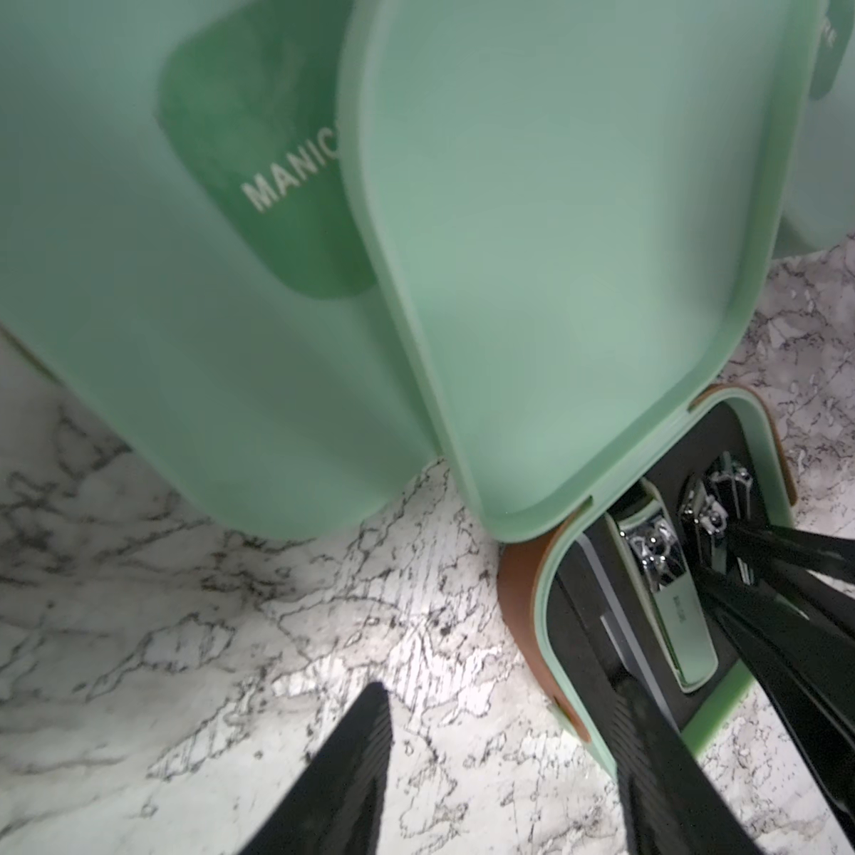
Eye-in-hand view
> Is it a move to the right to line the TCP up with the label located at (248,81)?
No.
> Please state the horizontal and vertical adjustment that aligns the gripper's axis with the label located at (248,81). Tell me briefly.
Move 3.7 cm to the left and 10.0 cm up.
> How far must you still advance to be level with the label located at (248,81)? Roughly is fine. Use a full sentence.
Along the gripper's pointing direction, the label located at (248,81) lies ahead of the fingertips by 1 inch.
